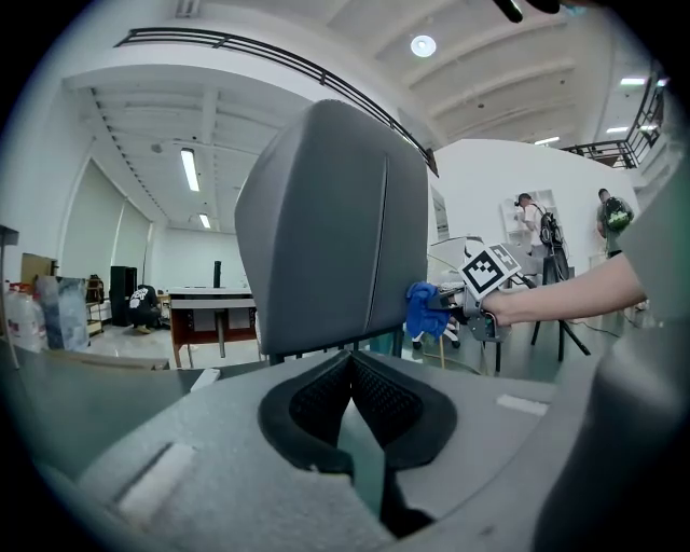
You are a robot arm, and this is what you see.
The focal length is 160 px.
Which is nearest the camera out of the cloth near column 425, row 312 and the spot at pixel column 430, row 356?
cloth near column 425, row 312
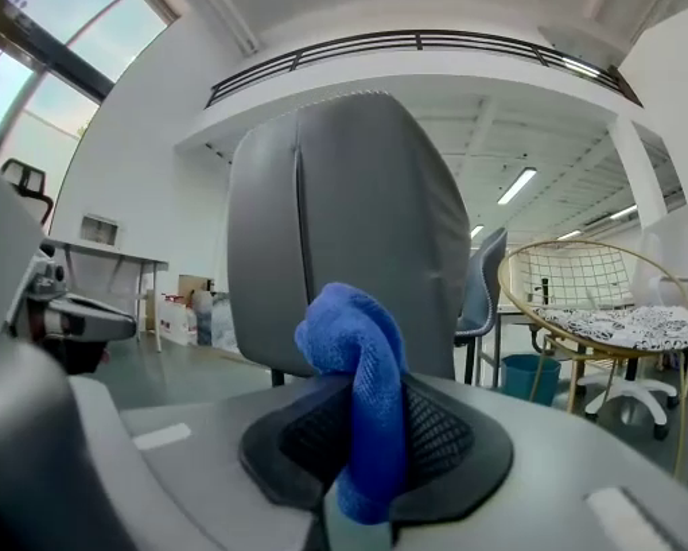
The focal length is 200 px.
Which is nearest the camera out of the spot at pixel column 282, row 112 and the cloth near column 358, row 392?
cloth near column 358, row 392
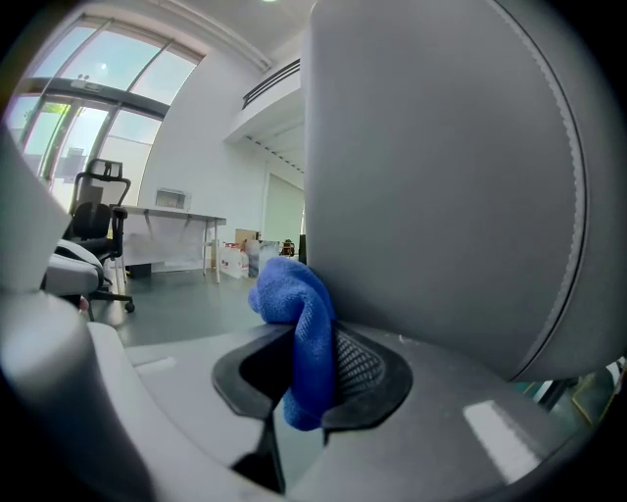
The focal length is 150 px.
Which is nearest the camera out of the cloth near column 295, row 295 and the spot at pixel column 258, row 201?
cloth near column 295, row 295
